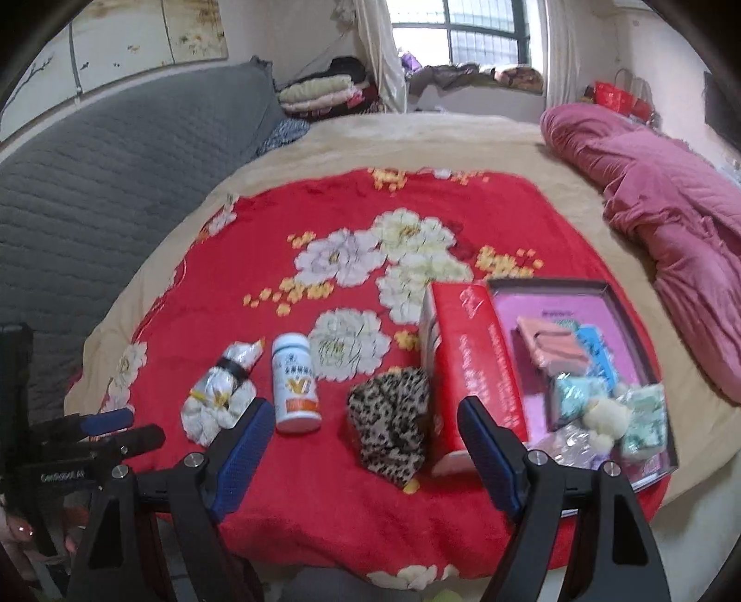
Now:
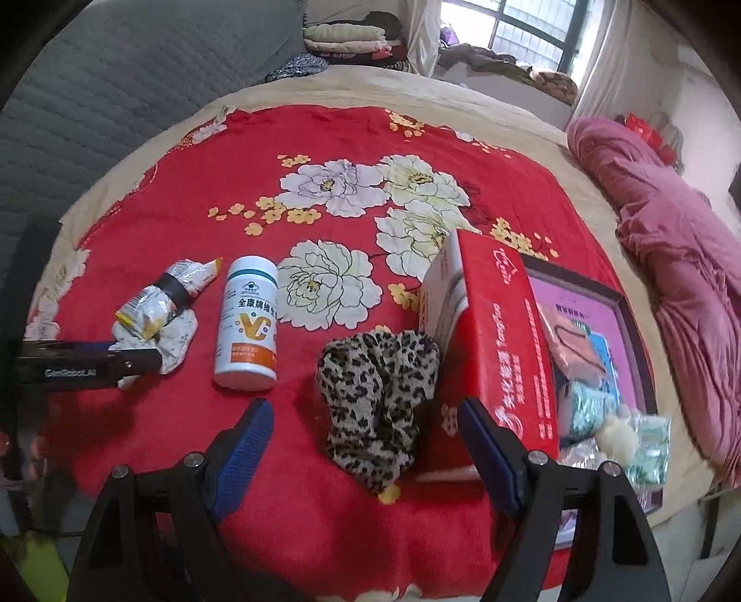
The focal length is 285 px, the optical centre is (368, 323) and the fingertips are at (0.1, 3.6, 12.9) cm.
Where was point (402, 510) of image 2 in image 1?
[422, 498]
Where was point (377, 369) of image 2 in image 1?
[386, 399]
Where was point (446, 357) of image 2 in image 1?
[432, 382]
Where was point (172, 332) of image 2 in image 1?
[237, 399]
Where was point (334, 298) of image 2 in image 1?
[354, 354]
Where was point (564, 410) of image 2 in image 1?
[552, 402]
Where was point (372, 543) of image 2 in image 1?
[403, 525]
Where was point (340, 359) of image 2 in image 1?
[360, 397]
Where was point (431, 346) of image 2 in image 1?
[422, 375]
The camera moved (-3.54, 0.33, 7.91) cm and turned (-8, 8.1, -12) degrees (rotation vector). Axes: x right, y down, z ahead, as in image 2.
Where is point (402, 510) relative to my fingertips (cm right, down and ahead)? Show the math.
In image 1: (422, 498)
Lens distortion: large, but it has little effect on this depth
With the camera's turn undone = (422, 498) rotated by (8, -8.1, 12) degrees = (348, 449)
Disparity in y = 449 - 510 = -61 px
Pixels from centre = 449 - 323 = 126 px
Depth = (focal length × move down - pixels from centre × move ahead) / disparity = (285 × 0.33 - 126 × 7.91) / (-61) = (94.05 - 996.66) / (-61) = -902.61 / (-61) = 14.8 cm
Right of the camera ≈ 2.1 cm
Down from the camera ≈ 11.6 cm
From the fingertips = (right, down, depth) - fingertips = (2.1, 11.6, 14.8) - (0.1, 3.6, 12.9) = (2.0, 8.0, 1.9) cm
Between the fingers? no
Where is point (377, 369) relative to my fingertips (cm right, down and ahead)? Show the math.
In image 1: (386, 399)
Lens distortion: small
With the camera's turn undone = (386, 399) rotated by (8, -8.1, 12) degrees = (334, 356)
Disparity in x = 334 - 377 = -43 px
Pixels from centre = 334 - 368 = -34 px
Depth = (focal length × move right - pixels from centre × move ahead) / disparity = (285 × (-3.54) - (-34) × 7.91) / (-43) = (-1008.9 - (-268.94)) / (-43) = -739.96 / (-43) = 17.2 cm
Right of the camera = (x - centre x) × depth / focal length = (377 - 368) × 17.2 / 285 = 0.5 cm
Down from the camera = (y - centre y) × depth / focal length = (369 - 323) × 17.2 / 285 = 2.8 cm
From the fingertips = (right, down, depth) - fingertips = (0.5, 2.8, 17.2) - (0.1, 3.6, 12.9) = (0.4, -0.8, 4.3) cm
Between the fingers? no
